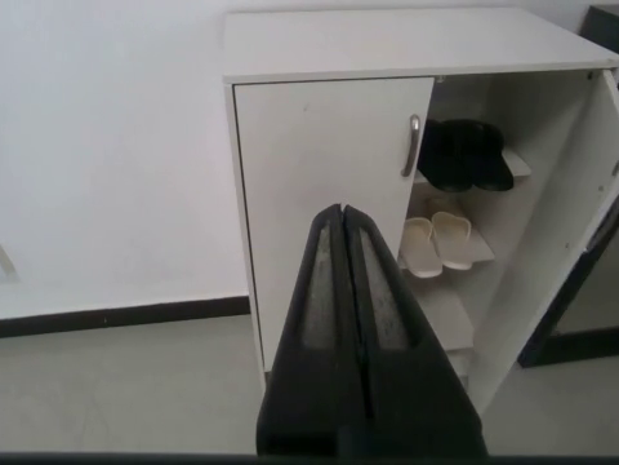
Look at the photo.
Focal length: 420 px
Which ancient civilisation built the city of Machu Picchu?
The Inca
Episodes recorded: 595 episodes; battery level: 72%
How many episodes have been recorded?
595 episodes
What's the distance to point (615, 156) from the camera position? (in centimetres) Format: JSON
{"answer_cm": 54.7}
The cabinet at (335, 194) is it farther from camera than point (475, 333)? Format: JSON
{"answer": false}
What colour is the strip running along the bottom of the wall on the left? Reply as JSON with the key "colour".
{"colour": "black"}
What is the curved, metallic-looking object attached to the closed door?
It is a door handle.
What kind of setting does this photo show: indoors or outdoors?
Indoors
